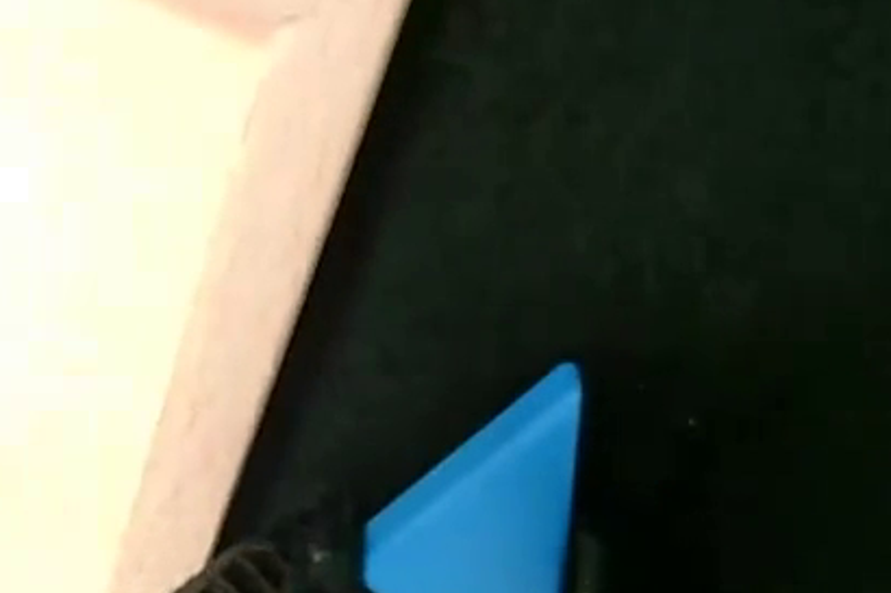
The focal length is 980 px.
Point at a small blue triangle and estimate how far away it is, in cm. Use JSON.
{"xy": [492, 544], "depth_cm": 10.9}
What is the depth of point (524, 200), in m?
0.100
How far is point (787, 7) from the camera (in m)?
0.090
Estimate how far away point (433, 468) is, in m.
0.115
